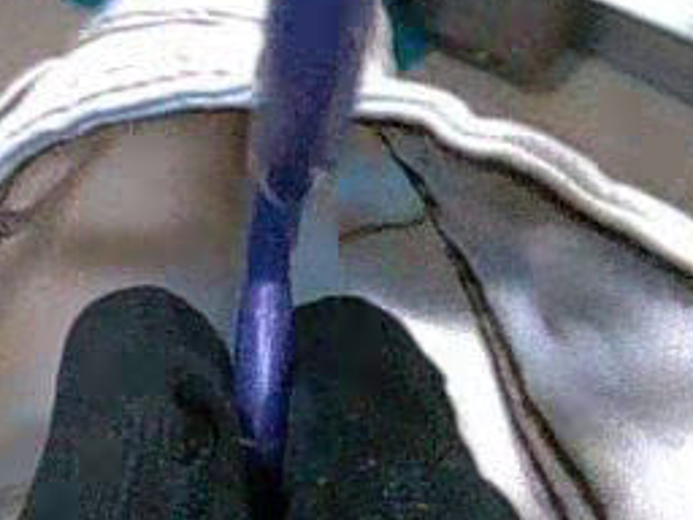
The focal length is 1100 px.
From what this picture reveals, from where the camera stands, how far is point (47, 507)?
68mm

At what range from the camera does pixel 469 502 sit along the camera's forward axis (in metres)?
0.069

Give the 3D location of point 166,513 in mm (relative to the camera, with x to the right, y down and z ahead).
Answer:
(-11, 15, 65)

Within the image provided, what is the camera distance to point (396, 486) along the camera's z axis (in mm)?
69

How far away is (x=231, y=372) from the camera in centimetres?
8.3

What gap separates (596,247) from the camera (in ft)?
0.320

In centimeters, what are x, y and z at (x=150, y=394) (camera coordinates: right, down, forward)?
(-1.4, 0.9, 7.6)

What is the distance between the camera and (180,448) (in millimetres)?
70

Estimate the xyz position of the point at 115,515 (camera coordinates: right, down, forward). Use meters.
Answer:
(-0.014, 0.015, 0.065)

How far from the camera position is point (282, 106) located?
3.24 inches

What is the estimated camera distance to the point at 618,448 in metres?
0.106

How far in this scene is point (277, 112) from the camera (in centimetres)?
8.3
